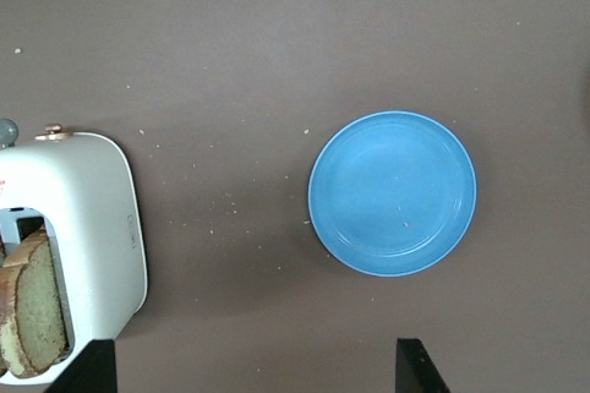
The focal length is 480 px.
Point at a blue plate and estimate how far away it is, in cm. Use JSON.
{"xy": [394, 185], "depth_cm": 57.3}
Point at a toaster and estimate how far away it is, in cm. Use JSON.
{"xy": [65, 181], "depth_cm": 41.7}
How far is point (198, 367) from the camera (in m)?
0.61
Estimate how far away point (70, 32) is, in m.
0.55
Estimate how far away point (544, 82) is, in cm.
56.2
